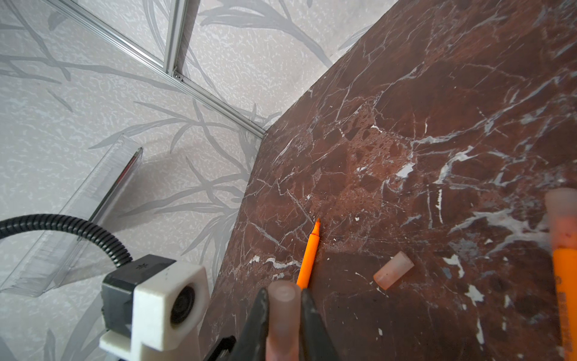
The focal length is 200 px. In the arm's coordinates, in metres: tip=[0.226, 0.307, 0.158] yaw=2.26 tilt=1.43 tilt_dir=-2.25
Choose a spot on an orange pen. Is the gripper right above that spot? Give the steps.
Orange pen: pixel (313, 238)
Going straight down, the gripper lands at: (443, 345)
Error right in the picture ≈ -0.098 m
Error up in the picture ≈ 0.137 m
Picture right, in the arm's axes = (cos(yaw), sin(yaw)) = (cos(2.26), sin(2.26)) = (-0.636, 0.772)
Picture up, in the arm's axes = (-sin(yaw), cos(yaw)) = (-0.772, -0.636)
Move = error right · picture right + error up · picture up = -0.098 · (-0.636, 0.772) + 0.137 · (-0.772, -0.636) = (-0.043, -0.163) m
New position = tip + move = (0.226, 0.307) + (-0.043, -0.163) = (0.183, 0.144) m
Length of the move = √((-0.043)² + (-0.163)²) = 0.169 m
Lined up (within 0.02 m)? 0.169 ≥ 0.02, so no
